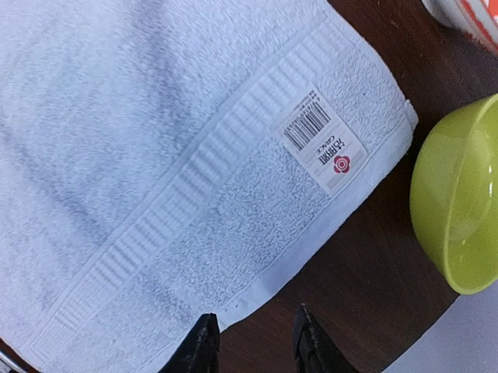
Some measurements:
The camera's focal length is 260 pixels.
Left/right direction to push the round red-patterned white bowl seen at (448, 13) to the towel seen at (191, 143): left.
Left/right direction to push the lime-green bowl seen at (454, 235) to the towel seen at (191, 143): left.
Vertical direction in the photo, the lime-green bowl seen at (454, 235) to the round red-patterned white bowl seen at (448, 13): up.
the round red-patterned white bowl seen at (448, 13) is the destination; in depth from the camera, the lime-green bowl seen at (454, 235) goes closer
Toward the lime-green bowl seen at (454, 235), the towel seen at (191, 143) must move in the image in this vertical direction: down.
